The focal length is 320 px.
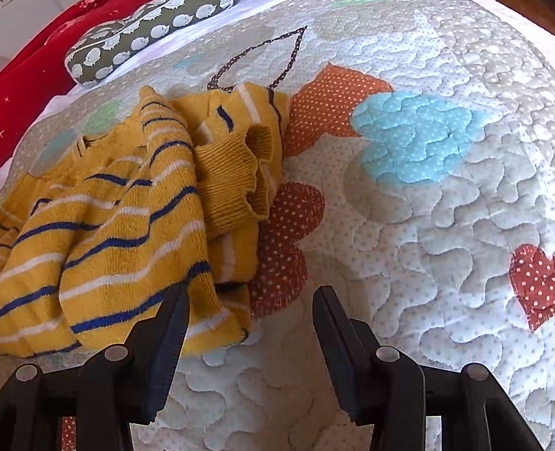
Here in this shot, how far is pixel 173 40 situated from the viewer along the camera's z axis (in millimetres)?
508

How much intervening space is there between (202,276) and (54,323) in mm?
110

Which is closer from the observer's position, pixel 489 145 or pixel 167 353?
pixel 167 353

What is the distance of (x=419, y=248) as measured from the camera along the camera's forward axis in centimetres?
15.0

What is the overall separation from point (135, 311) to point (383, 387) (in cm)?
11.5

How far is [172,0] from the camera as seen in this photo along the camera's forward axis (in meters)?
0.490

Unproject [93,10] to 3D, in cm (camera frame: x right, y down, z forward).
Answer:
(-70.0, -83.6, 86.0)

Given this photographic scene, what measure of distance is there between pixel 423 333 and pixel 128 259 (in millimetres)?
146

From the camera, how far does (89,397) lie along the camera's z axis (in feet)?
0.182

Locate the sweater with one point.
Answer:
(111, 225)

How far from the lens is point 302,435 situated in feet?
0.397

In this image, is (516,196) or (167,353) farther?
(516,196)

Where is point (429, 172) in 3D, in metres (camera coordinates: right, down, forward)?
(0.090, -0.030, 0.169)

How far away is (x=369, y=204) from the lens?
0.174m

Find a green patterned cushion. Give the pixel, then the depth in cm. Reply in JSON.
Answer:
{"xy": [153, 24], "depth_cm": 50.7}

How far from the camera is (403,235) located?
157mm

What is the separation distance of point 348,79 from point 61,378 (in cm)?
27.0

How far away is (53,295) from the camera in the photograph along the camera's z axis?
14.9 cm

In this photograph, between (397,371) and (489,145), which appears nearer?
(397,371)
